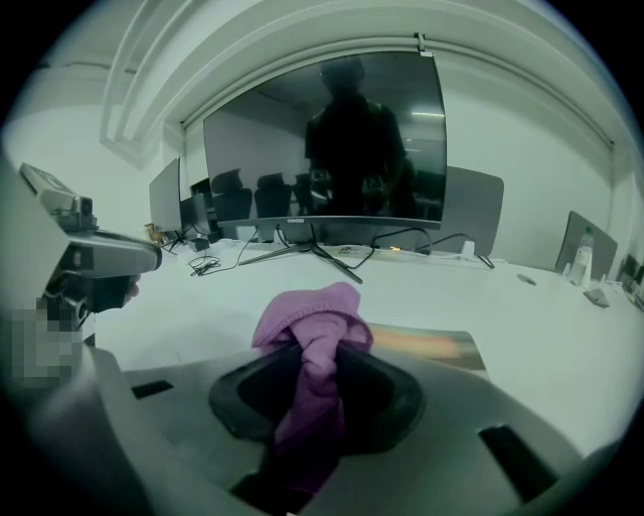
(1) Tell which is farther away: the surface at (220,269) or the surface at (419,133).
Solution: surface at (220,269)
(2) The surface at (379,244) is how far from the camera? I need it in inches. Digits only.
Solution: 17.3
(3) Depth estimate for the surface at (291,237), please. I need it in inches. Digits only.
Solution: 20.5
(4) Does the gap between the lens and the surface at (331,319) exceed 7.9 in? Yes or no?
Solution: No.
